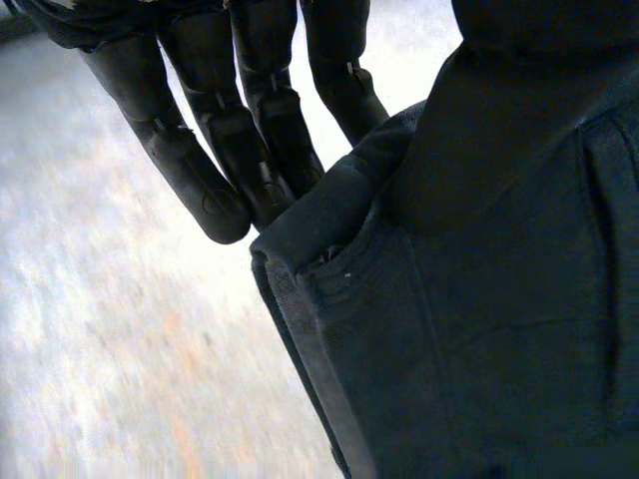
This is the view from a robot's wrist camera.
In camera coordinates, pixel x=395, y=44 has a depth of 92 cm.
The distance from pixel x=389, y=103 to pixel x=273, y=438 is 67 cm.
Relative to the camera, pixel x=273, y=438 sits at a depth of 50 cm.
